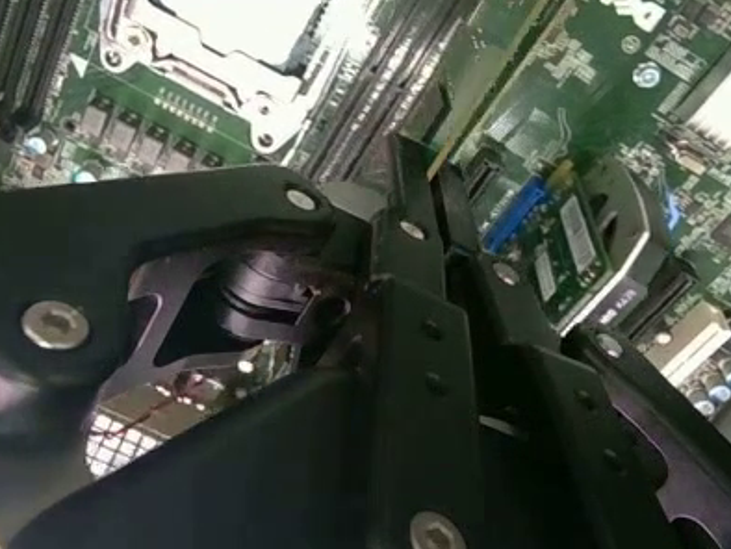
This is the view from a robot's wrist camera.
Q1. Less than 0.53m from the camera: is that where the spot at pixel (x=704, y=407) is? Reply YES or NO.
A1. YES

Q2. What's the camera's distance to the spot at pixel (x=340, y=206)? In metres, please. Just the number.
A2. 0.133

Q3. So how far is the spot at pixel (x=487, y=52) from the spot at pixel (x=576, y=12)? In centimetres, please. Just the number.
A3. 7.1

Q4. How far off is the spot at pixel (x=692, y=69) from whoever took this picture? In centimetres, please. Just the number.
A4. 22.2

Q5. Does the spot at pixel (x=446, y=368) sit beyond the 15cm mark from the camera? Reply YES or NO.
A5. NO

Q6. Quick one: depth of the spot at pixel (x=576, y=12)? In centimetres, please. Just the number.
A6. 21.5

